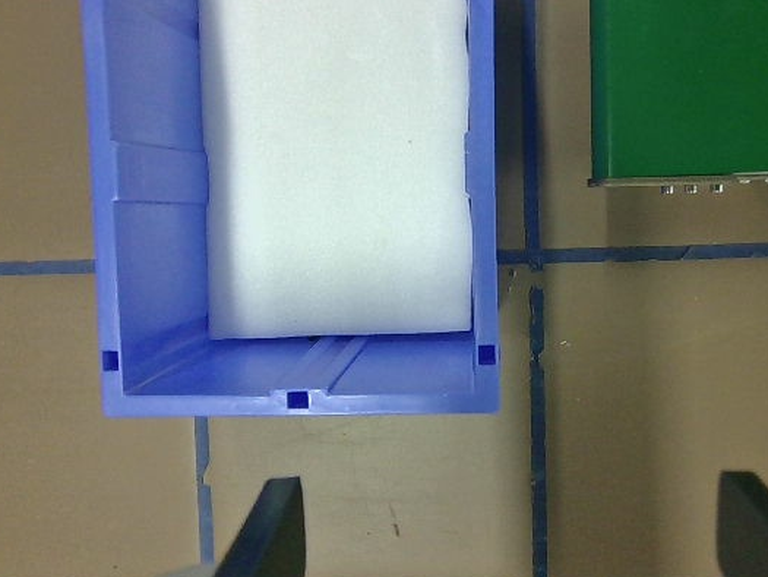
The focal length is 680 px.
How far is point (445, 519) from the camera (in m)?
0.480
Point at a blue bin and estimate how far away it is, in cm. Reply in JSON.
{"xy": [164, 366], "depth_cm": 38.2}
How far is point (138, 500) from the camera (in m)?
0.490
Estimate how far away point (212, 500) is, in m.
0.487
